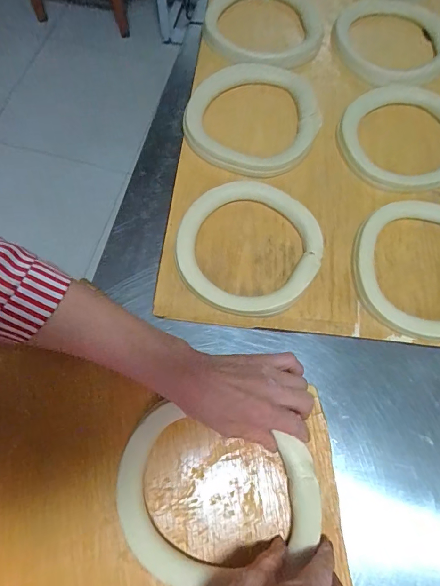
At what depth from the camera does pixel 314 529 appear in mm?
341

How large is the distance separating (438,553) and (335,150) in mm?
483

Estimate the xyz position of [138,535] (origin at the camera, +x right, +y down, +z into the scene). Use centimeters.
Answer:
(-7.3, 21.9, 33.9)

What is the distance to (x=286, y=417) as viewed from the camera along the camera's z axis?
0.329 metres

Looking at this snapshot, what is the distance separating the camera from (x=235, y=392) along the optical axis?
1.075 ft

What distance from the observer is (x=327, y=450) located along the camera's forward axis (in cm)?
38.6

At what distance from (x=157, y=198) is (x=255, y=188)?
127mm

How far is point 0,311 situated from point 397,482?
0.401 metres

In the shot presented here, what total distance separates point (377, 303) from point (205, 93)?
0.379 metres

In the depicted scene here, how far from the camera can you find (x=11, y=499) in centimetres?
37.2

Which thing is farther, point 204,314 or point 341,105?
point 341,105

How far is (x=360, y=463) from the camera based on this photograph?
38.7 cm

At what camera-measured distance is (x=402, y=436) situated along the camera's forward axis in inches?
15.74

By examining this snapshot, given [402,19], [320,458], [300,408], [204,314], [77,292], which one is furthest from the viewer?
[402,19]

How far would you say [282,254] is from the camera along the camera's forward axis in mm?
467

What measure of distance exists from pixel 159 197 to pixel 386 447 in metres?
0.396

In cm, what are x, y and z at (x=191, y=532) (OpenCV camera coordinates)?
(-2.7, 22.5, 35.4)

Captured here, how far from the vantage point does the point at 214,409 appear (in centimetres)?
33.1

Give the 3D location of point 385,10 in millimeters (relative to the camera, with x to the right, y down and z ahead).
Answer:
(285, -489, 650)

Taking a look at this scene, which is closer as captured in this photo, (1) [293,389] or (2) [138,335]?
(2) [138,335]

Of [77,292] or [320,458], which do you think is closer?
[77,292]

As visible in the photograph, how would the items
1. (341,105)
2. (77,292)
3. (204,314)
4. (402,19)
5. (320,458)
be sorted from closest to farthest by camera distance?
(77,292) < (320,458) < (204,314) < (341,105) < (402,19)

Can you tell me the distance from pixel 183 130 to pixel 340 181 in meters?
0.230
